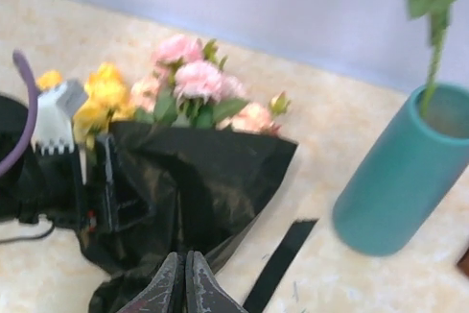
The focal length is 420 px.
spatial distance the vase located at (421, 154) to the black wrapping sheet located at (206, 173)	22.4cm
the vase depth	36.1cm
the vase grasp width	8.0cm
the black wrapping sheet depth (from camera)	48.6cm
